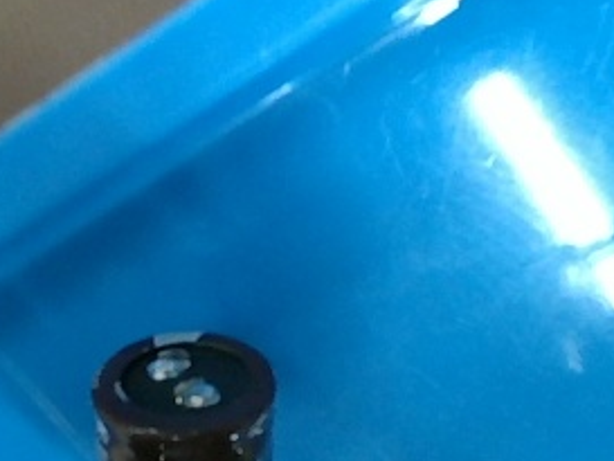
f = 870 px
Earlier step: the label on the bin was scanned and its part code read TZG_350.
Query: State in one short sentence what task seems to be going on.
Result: The robot seems to be picking an electronic component from a blue bin or placing it there.
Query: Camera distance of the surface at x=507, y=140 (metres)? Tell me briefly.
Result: Approximately 0.162 meters.
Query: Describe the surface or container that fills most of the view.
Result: a shiny blue plastic tray
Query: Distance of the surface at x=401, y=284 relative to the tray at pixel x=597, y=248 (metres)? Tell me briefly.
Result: It comes to 0.038 meters.
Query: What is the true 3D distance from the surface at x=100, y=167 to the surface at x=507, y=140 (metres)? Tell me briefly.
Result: I get 0.075 meters.
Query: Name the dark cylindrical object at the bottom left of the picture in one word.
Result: capacitor
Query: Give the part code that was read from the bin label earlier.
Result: TZG_350
